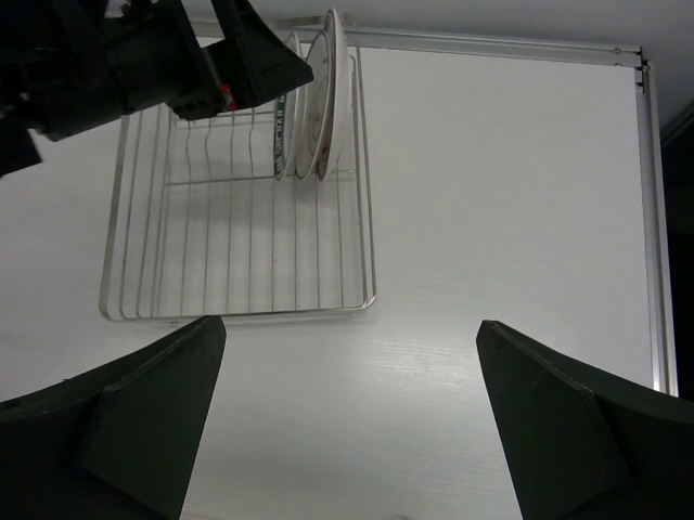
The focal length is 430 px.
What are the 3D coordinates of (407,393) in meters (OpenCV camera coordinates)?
(0.065, 0.159, 0.526)

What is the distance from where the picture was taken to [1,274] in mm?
596

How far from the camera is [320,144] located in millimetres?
489

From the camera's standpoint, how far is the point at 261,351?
55.0 cm

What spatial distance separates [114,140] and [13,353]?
33.6 centimetres

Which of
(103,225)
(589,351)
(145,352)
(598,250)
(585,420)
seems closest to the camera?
(585,420)

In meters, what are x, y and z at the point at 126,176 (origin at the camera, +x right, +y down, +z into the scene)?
(-0.344, -0.134, 0.636)

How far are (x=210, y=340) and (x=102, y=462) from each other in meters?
0.060

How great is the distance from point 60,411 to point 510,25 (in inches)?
31.62

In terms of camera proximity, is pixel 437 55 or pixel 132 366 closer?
pixel 132 366

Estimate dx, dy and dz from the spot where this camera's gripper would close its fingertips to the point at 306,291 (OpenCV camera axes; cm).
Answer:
(-6.2, 1.4, 41.8)

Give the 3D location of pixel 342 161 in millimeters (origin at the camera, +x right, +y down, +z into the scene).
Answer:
(-19, -151, 622)

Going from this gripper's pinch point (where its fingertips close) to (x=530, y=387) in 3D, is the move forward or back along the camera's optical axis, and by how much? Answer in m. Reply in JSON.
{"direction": "back", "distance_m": 0.044}

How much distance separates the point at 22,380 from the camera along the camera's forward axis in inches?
21.79

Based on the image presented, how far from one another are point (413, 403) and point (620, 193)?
16.06 inches

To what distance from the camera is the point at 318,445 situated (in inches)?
20.22

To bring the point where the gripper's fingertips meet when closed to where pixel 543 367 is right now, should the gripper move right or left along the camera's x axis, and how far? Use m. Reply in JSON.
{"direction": "right", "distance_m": 0.046}

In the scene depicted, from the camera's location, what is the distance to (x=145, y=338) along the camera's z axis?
563mm

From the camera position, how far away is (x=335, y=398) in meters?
0.529

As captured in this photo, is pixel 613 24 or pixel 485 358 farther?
pixel 613 24

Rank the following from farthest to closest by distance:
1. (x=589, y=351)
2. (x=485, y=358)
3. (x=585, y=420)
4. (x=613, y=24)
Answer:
(x=613, y=24)
(x=589, y=351)
(x=485, y=358)
(x=585, y=420)

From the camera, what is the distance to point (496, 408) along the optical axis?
0.427 feet

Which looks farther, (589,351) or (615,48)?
(615,48)

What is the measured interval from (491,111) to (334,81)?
0.967 ft

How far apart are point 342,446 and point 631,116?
2.034 ft

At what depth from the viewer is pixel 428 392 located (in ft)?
1.725

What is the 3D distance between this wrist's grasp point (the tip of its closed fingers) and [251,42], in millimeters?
262
